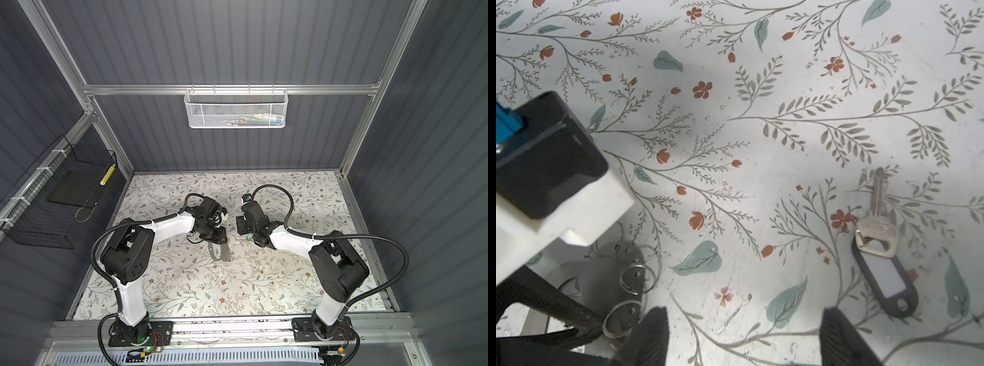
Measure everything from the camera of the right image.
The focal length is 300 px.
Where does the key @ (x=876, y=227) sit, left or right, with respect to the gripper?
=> right
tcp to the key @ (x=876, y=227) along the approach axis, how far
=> 8.1 cm
